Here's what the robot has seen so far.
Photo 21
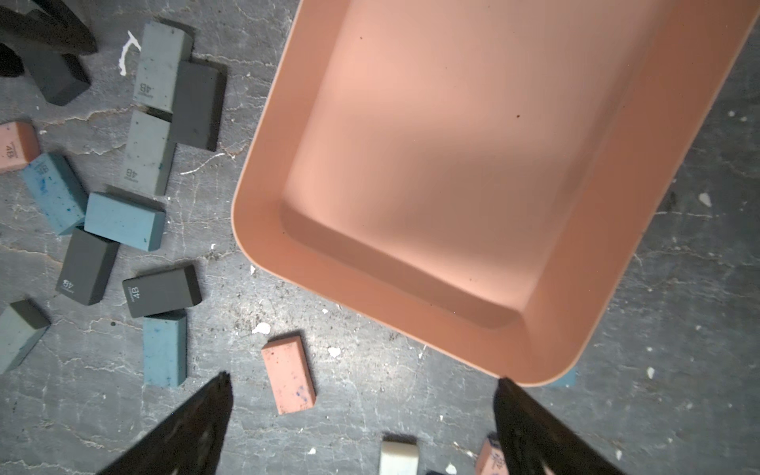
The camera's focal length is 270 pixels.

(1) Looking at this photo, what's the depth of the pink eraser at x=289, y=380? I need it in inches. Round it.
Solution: 7
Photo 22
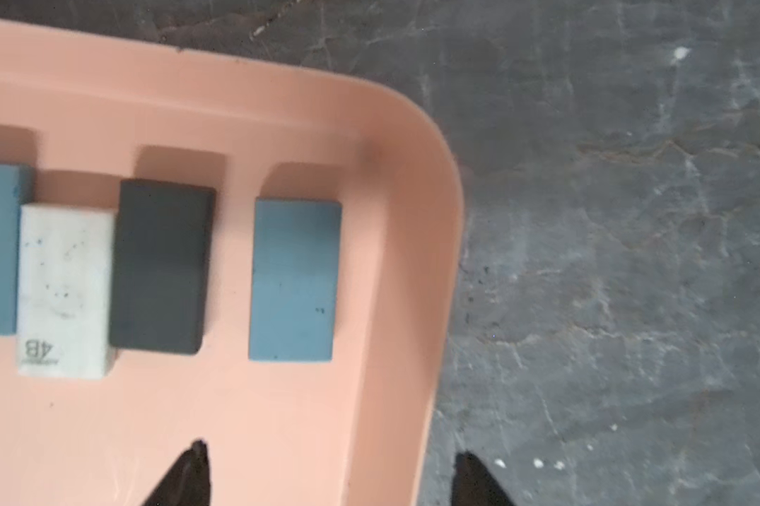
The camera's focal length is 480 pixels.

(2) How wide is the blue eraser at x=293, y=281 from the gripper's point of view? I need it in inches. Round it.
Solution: 1
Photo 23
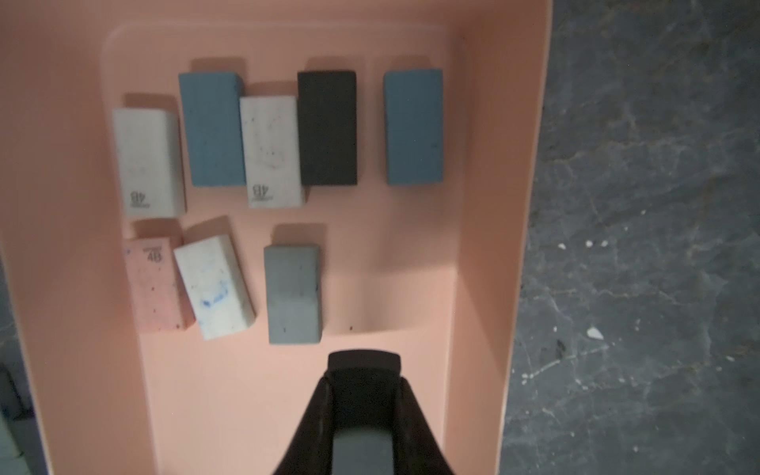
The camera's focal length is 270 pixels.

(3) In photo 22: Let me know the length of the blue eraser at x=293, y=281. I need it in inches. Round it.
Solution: 2
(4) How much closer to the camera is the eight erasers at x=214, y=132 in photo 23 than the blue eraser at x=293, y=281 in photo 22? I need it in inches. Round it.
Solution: 1
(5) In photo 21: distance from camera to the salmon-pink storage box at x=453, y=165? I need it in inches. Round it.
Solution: 6
